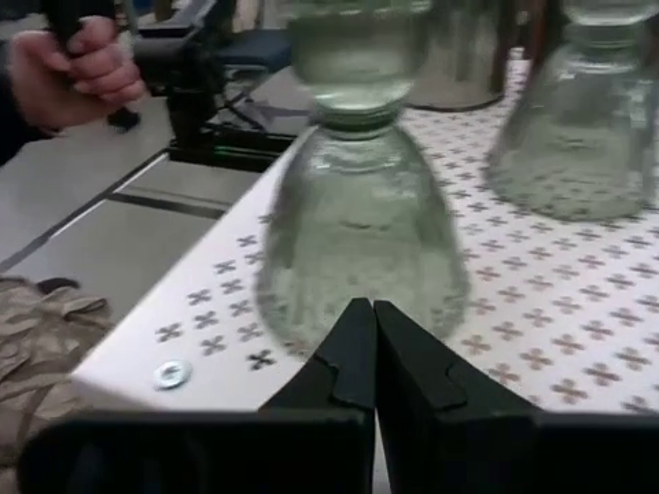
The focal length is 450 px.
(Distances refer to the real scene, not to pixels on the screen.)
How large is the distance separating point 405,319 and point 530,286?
0.222 ft

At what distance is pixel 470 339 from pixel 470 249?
0.137 feet

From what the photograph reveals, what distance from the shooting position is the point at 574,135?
0.552 ft

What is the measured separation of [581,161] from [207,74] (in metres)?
0.442

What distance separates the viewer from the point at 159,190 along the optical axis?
222.8 cm

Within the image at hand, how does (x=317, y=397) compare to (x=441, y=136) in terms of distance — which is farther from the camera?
(x=441, y=136)

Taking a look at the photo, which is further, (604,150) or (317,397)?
(604,150)

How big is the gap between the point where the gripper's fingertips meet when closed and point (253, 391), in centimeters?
3.8

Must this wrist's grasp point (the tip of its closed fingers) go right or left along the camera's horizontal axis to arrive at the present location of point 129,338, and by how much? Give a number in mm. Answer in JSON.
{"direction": "left", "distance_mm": 72}

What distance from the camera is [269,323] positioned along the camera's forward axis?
0.135m

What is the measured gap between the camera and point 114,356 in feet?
0.428

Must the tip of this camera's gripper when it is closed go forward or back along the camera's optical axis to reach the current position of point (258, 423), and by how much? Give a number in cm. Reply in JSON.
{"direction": "back", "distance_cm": 7.5}

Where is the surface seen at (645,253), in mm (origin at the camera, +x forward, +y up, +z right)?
(148, -2, 107)

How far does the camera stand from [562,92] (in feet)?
0.551

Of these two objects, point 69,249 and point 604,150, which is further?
point 69,249

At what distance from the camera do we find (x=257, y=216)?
182mm

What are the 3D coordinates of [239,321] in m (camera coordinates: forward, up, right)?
(0.137, -0.023, -0.028)

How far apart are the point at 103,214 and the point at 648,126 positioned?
89.22 inches

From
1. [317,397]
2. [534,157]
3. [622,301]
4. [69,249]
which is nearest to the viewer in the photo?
[317,397]

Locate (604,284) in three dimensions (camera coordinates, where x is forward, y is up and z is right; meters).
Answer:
(0.138, -0.012, 0.086)

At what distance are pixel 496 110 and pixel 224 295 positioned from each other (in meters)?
0.190

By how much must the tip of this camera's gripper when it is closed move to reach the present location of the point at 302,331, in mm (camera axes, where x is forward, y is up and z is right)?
(19, -6, -19)

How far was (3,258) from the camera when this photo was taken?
1893 millimetres

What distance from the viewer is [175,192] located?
2202 millimetres

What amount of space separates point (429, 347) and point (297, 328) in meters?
0.057

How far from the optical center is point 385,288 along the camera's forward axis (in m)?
0.125

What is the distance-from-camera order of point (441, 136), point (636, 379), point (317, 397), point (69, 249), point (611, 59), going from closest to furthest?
point (317, 397) → point (636, 379) → point (611, 59) → point (441, 136) → point (69, 249)
